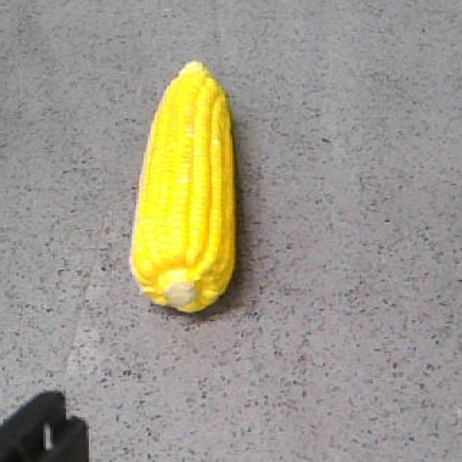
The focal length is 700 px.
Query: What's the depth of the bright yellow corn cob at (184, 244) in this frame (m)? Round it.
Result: It's roughly 0.31 m from the lens.
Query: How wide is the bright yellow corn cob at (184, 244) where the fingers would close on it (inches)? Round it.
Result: That'd be about 2 in.
